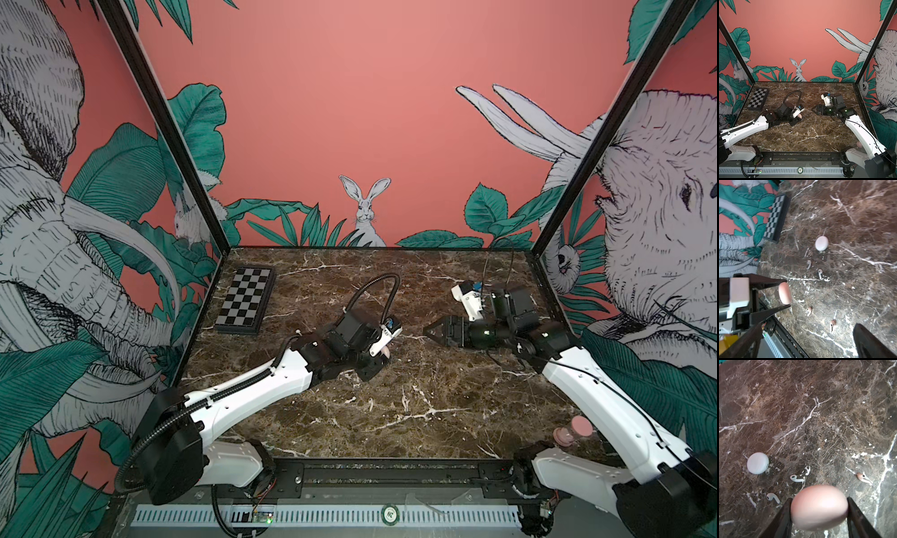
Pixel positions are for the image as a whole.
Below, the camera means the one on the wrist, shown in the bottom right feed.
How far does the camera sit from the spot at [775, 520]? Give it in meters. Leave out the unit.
0.074

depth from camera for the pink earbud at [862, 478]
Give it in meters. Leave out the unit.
0.215

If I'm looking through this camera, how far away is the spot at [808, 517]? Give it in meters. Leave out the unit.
0.074

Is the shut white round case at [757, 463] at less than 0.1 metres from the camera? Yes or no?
no

